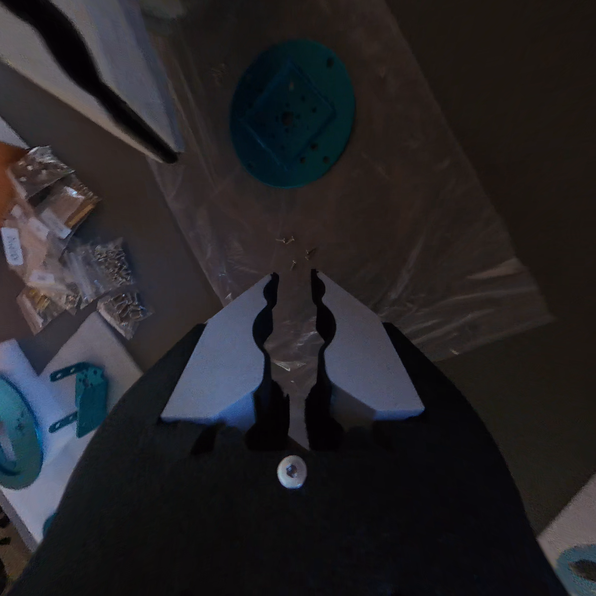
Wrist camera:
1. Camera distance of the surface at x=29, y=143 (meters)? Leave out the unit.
0.214
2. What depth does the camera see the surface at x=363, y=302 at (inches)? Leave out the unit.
6.3
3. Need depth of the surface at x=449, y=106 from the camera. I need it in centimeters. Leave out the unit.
13.5
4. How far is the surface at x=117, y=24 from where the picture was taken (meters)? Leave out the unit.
0.079
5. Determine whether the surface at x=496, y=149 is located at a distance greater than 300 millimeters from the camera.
no
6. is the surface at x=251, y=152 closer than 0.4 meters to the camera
yes
